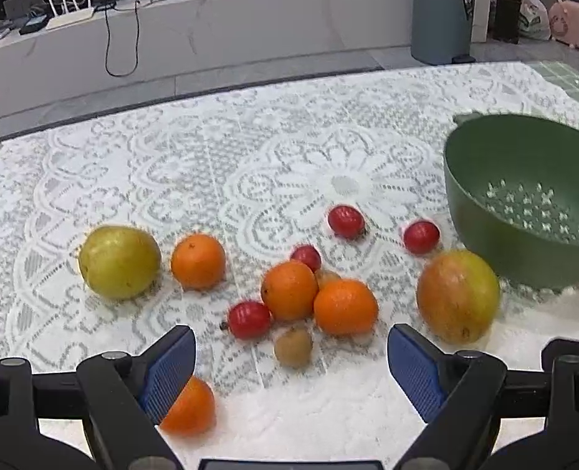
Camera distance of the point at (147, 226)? 0.45 meters, roughly.
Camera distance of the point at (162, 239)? 0.44 meters, roughly.
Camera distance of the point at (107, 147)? 0.58 meters, roughly.
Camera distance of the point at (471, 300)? 0.30 meters, roughly.
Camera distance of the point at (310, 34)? 1.75 meters, roughly.
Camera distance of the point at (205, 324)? 0.36 meters, roughly.
